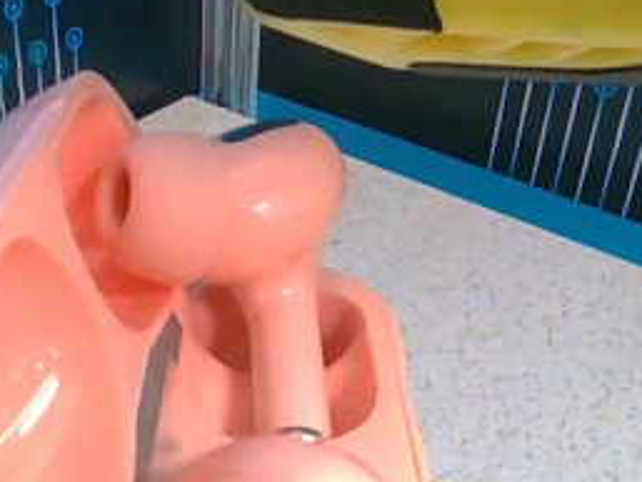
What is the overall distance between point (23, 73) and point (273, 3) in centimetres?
64.1

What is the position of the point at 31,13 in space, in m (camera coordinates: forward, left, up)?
(0.674, 0.207, 0.162)

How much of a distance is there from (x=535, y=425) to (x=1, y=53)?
16.92 inches

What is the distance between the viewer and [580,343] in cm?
60.0

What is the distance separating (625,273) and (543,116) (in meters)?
0.145

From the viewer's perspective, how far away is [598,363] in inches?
23.04

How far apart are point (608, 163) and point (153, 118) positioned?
14.22 inches

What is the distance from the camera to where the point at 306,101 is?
0.867 m

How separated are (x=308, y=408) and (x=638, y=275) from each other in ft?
2.026

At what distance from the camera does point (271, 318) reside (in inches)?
3.42

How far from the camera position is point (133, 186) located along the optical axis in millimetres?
82

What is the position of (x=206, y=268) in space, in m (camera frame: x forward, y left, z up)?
(0.085, 0.010, -0.002)

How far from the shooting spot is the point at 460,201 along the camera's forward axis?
0.730 metres

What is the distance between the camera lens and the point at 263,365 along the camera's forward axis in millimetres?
86

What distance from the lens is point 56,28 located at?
0.700 meters

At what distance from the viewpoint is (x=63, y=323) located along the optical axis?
0.073m

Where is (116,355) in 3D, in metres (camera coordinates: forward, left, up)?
(0.078, 0.016, -0.009)

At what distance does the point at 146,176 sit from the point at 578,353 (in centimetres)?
54.0
